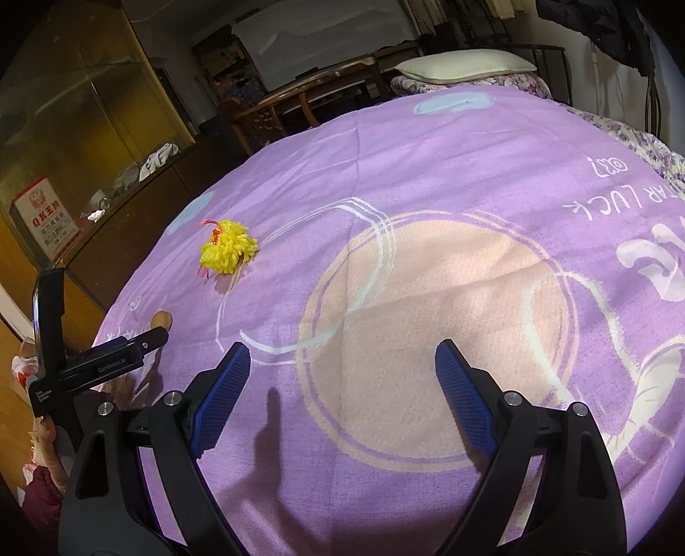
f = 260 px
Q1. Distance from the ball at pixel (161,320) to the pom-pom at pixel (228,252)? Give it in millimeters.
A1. 117 millimetres.

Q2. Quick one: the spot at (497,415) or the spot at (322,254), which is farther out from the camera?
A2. The spot at (322,254).

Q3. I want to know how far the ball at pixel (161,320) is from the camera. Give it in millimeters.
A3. 227 millimetres.

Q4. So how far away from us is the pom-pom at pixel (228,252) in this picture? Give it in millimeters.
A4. 212 millimetres.

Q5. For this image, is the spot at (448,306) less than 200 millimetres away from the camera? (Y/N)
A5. Y.

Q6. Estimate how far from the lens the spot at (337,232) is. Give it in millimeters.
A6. 207 millimetres.

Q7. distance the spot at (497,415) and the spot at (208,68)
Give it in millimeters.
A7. 3878 millimetres.

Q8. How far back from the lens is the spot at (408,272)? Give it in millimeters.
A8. 152 millimetres.

